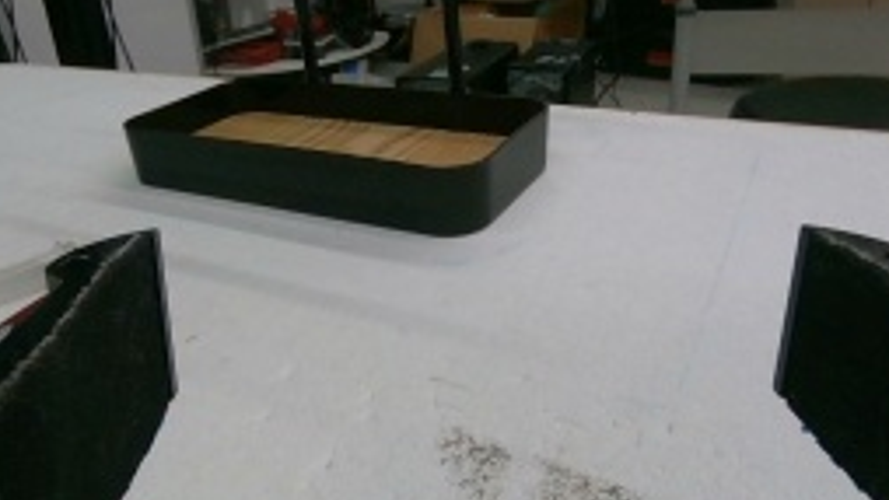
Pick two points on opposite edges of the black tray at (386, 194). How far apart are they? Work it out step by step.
True span ≈ 20.1 cm
Edges: (126, 139), (541, 171)
Span in the image = √((541 - 126)² + (171 - 139)²) = 416 px
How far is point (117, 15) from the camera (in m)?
2.31
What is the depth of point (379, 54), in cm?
319.5
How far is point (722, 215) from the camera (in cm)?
30.4
